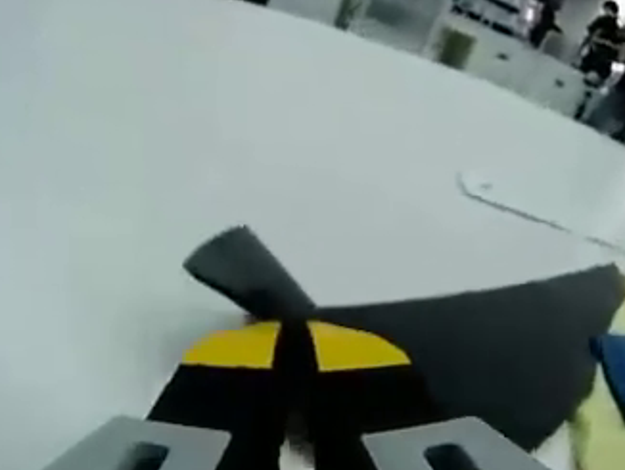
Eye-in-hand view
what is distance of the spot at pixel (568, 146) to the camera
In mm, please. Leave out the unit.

662

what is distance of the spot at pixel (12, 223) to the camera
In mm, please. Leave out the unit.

202

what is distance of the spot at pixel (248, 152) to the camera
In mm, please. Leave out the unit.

345

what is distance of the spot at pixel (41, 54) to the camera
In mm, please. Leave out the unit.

380

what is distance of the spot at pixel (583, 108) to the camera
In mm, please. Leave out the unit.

2026

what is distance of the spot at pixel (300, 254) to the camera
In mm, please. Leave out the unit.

267

